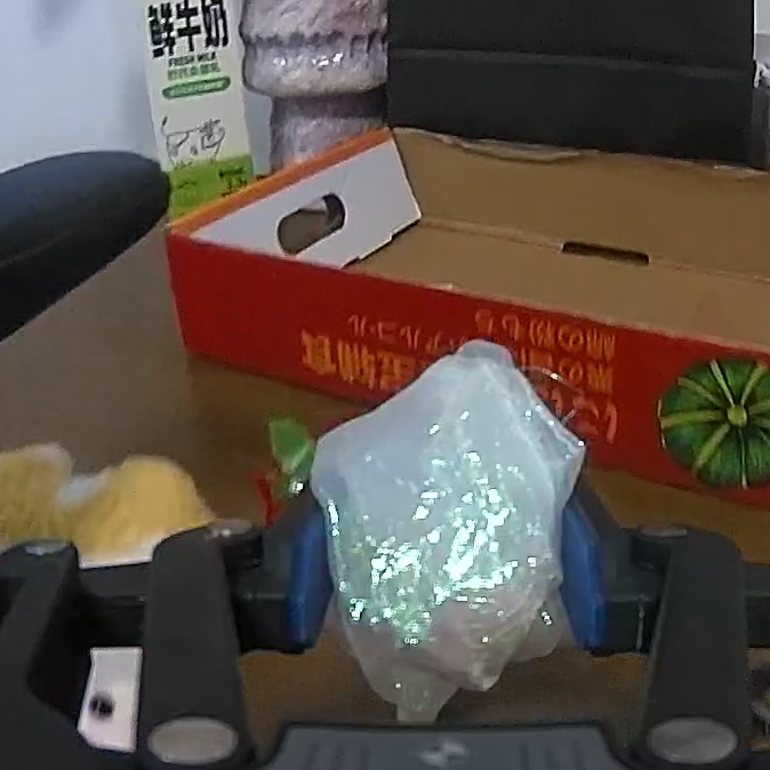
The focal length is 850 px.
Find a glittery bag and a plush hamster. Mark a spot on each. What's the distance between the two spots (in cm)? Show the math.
Glittery bag: pixel (441, 491), depth ≈ 12.2 cm
Plush hamster: pixel (29, 496), depth ≈ 25.1 cm
Gap across the image ≈ 14.3 cm
Depth gap = 25.1 - 12.2 = 12.9 cm
Distance = sqrt(gap across the image^2 + depth gap^2) = sqrt(14.3^2 + 12.9^2) = 19.3 cm
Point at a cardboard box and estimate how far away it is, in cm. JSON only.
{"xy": [663, 377], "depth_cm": 31.3}
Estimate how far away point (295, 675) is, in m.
0.250
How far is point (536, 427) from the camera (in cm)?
13.0
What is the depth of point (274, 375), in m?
0.419
